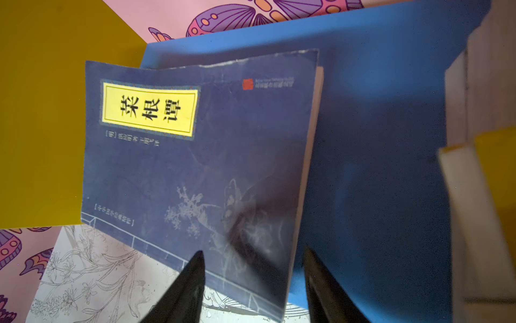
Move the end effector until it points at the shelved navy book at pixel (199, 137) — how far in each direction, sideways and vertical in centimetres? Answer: 3.9 cm left, 3.8 cm up
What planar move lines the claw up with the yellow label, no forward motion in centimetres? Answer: 9.0 cm left, 5.1 cm up
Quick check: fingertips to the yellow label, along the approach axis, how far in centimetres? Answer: Approximately 9.8 cm
